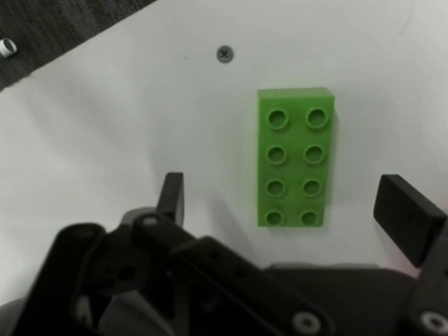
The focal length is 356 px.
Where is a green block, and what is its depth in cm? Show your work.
Location: (296, 161)
Endpoints: (257, 157), (333, 157)
Size in pixels = 333 - 257 = 76 px
Real size ≈ 3.4 cm
Distance from the camera = focal length · real size / size in pixels = 356 · 3.4 / 76 = 15.9 cm
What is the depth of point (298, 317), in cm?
6.9
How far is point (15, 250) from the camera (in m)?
0.220
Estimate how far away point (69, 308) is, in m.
0.079
